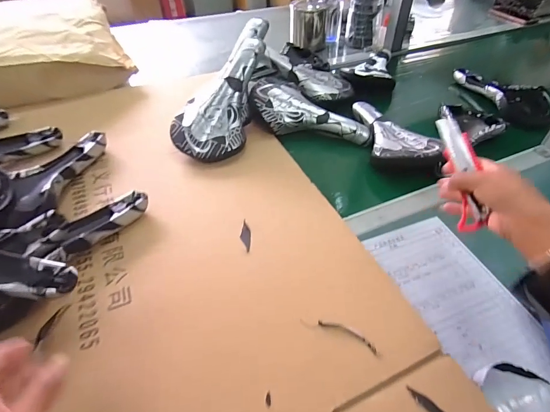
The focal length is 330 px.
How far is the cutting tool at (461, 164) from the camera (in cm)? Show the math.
Opposite edges: (451, 116), (475, 230)
Physical size across the line of sight ~ 14.5 cm
Apparent size = sqrt((475 - 451)**2 + (230 - 116)**2) = 116 px
Distance = focal length * physical size / apparent size = 330 * 14.5 / 116 = 41.2 cm
